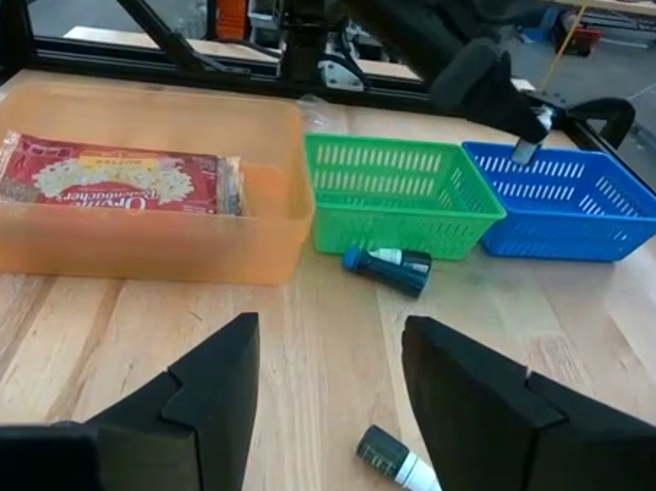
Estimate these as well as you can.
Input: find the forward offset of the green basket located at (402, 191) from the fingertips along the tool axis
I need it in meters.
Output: 0.347 meters
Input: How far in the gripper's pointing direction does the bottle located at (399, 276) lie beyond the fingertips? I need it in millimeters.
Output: 230 millimeters
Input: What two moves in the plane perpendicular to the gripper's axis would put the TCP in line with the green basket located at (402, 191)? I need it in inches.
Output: right by 4.1 inches / down by 1.9 inches
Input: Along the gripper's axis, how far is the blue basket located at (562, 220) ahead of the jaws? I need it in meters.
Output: 0.260 meters
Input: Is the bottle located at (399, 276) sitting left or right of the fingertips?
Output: right
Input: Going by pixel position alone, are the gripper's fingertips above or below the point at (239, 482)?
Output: above
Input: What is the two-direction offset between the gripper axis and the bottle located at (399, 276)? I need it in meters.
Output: right by 0.078 meters / down by 0.087 meters
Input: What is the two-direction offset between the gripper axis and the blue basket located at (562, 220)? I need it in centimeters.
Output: right by 21.2 centimeters / down by 5.1 centimeters
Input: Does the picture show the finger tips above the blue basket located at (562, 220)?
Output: no
